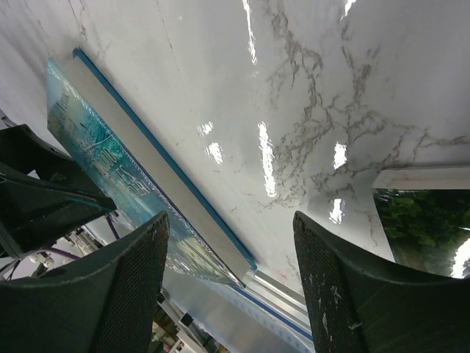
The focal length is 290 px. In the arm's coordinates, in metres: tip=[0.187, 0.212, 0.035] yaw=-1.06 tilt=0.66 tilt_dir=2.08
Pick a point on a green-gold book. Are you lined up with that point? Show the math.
Green-gold book: pixel (426, 220)
Where the gripper would land if lowered vertically: (261, 182)
Error right in the image ≈ 0.070 m
Error up in the image ≈ 0.047 m, after correcting for the viewing angle (in raw pixels, the point is below the landing spot)
Image right, in the arm's axes = (cos(yaw), sin(yaw)) = (cos(-1.06), sin(-1.06)) = (0.489, -0.872)
Image up, in the arm's axes = (-sin(yaw), cos(yaw)) = (0.872, 0.489)
Move = error right · image right + error up · image up = 0.070 · (0.489, -0.872) + 0.047 · (0.872, 0.489) = (0.075, -0.038) m
Goal = tip + move = (0.187, 0.212) + (0.075, -0.038) = (0.262, 0.174) m
Length of the move = √(0.075² + (-0.038)²) = 0.084 m
Lined up (within 0.02 m)? 0.084 ≥ 0.02, so no
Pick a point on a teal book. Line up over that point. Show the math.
Teal book: pixel (110, 173)
Where the gripper would land if lowered vertically: (261, 182)
Error right in the image ≈ -0.135 m
Error up in the image ≈ -0.061 m, after correcting for the viewing angle (in raw pixels, the point is above the landing spot)
Image right, in the arm's axes = (cos(yaw), sin(yaw)) = (cos(-1.06), sin(-1.06)) = (0.489, -0.872)
Image up, in the arm's axes = (-sin(yaw), cos(yaw)) = (0.872, 0.489)
Move = error right · image right + error up · image up = -0.135 · (0.489, -0.872) + (-0.061) · (0.872, 0.489) = (-0.119, 0.088) m
Goal = tip + move = (0.187, 0.212) + (-0.119, 0.088) = (0.068, 0.300) m
Length of the move = √((-0.119)² + 0.088²) = 0.148 m
Lined up before the move (within 0.02 m)? 0.148 ≥ 0.02, so no
